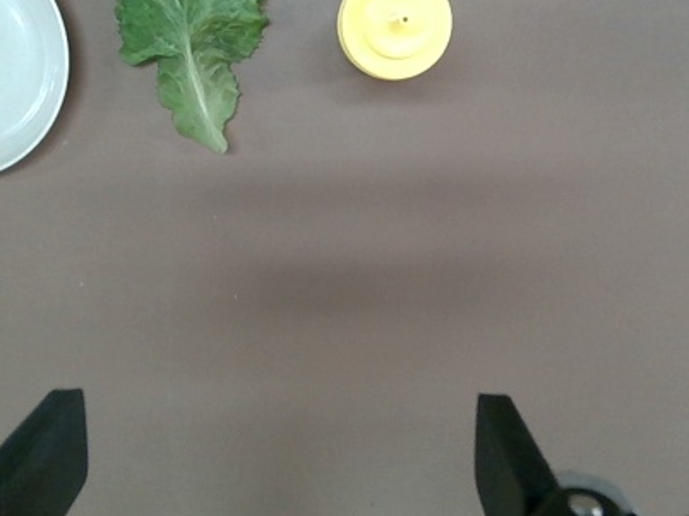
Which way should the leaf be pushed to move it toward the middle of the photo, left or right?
Right
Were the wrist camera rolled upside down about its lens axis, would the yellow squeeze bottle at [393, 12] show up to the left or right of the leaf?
Left
